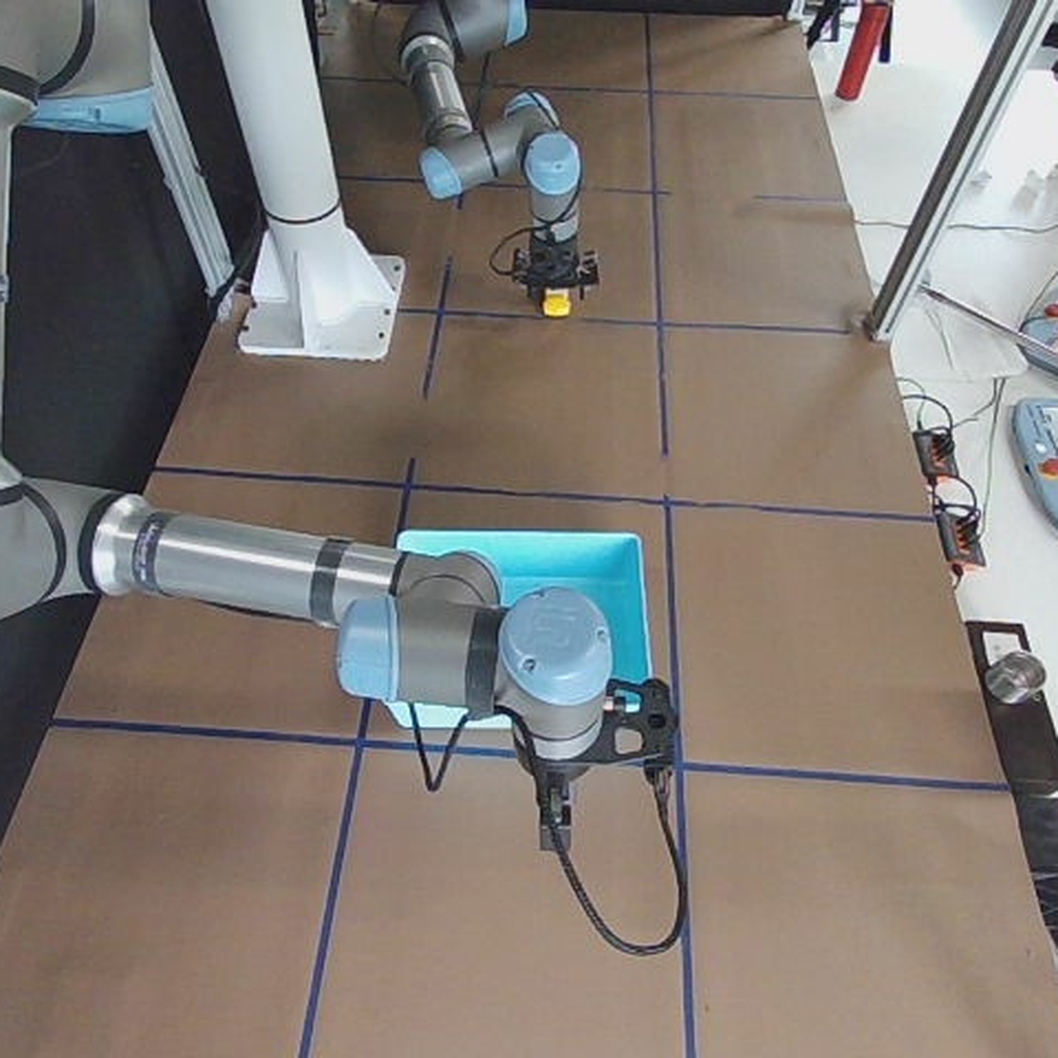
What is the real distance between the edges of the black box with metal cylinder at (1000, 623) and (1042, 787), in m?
0.226
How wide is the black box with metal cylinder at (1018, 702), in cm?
8.6
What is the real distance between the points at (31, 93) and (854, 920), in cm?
108.8
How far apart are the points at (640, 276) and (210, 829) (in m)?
1.172
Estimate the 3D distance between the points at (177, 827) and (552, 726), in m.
0.606
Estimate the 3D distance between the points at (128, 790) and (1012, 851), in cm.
105.3
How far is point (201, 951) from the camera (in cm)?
89.0
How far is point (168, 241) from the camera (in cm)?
144.5
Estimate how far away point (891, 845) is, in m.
0.955
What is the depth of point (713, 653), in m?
1.095
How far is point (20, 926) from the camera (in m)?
0.907
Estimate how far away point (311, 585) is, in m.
0.701
